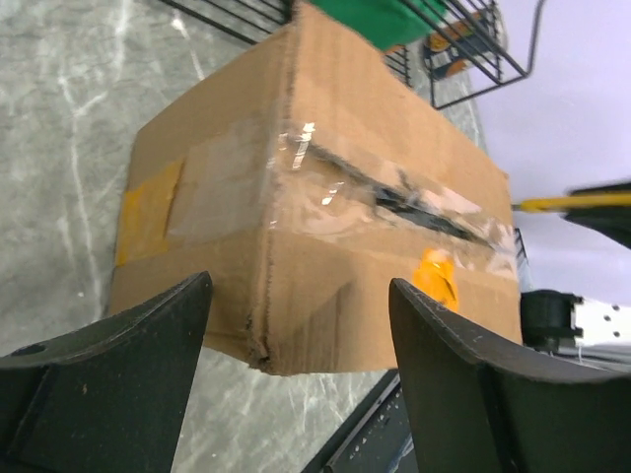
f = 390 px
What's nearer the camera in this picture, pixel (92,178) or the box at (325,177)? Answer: the box at (325,177)
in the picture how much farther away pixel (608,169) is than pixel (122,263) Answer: 45.5 cm
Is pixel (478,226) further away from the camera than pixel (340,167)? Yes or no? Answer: yes
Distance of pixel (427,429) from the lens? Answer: 10.0 cm
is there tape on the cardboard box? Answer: yes, there's tape across it.
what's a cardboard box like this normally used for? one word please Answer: storage
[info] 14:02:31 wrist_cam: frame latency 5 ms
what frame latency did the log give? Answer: the log gave a frame latency of 5 ms.
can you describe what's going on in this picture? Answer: a worn, taped-up cardboard box sits on a grey floor, with two dark gripper fingers in front of it. there's a black wire rack behind it at the top, and a pale wall on the right. something yellow and black pokes in from the right edge.
